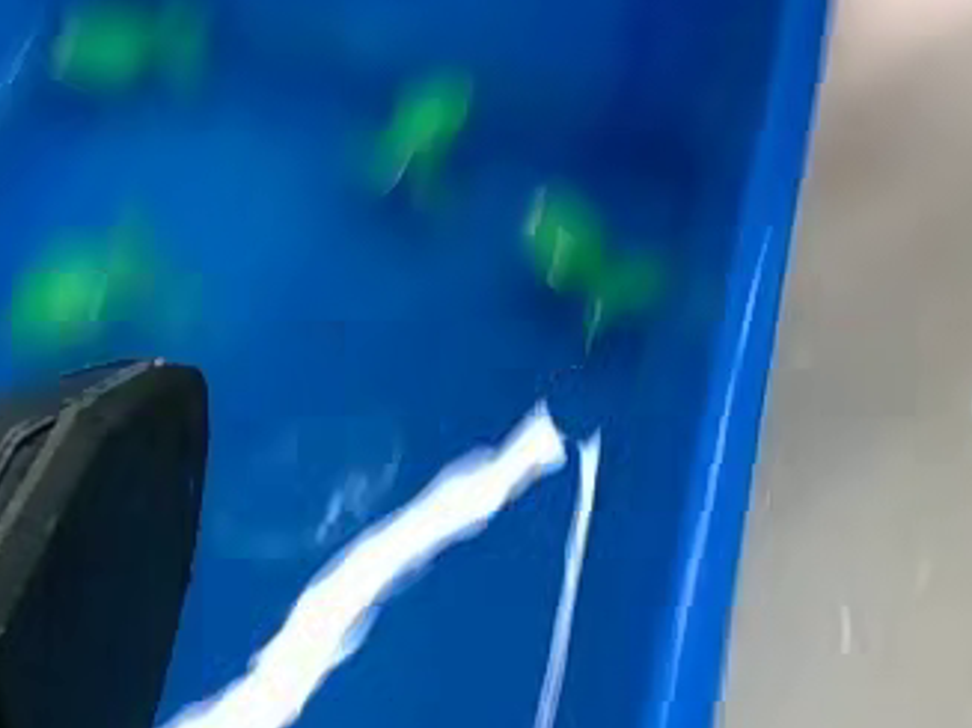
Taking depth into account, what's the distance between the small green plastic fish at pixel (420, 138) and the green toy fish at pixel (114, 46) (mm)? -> 79 millimeters.
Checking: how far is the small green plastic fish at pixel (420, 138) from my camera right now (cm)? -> 29.4 centimeters.
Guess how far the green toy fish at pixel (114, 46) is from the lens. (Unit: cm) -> 28.9 centimeters.
